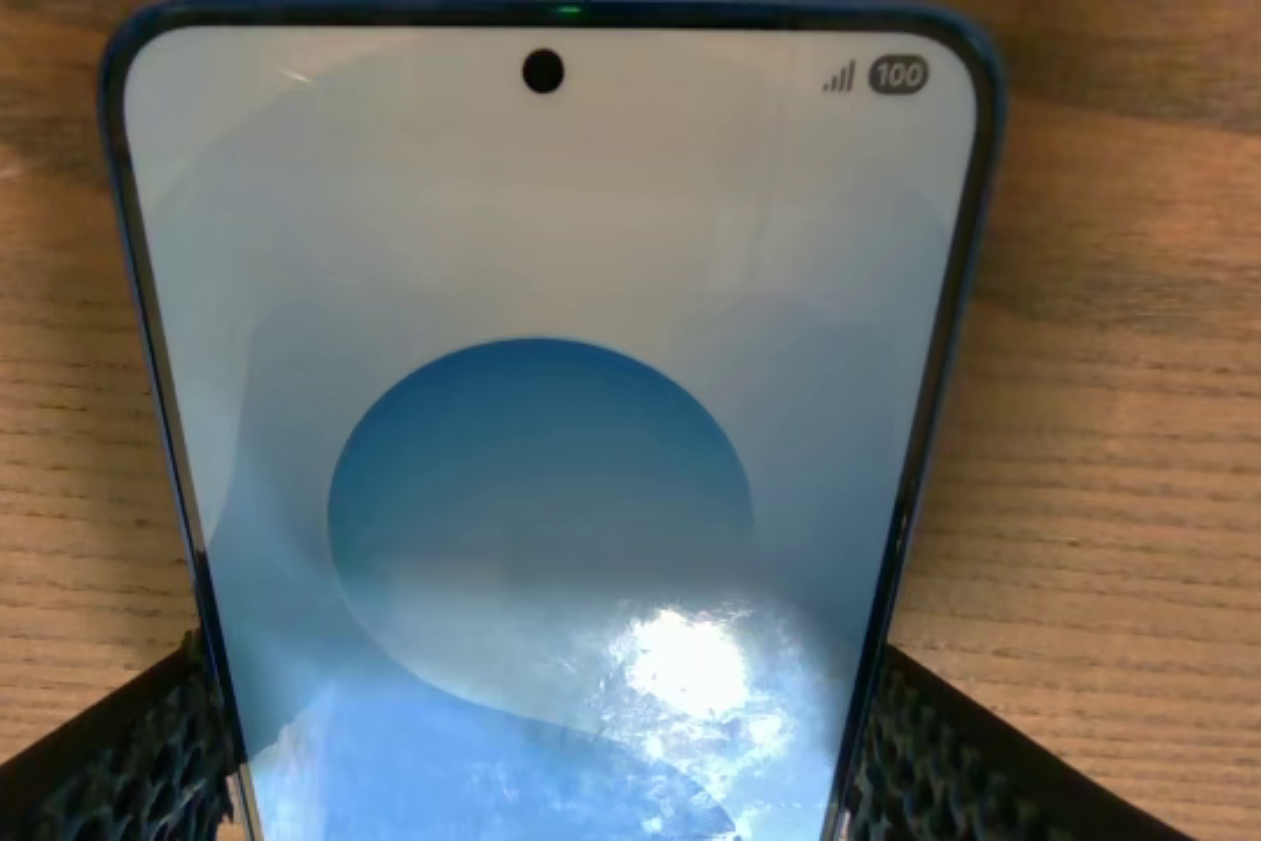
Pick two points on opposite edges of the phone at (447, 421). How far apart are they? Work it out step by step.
Real size ≈ 7.3 cm
Edge pixels: (164, 421), (932, 421)
Size in pixels = 932 - 164 = 768 px
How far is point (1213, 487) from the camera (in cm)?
8.5
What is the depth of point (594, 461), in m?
0.073
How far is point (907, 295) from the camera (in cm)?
6.6
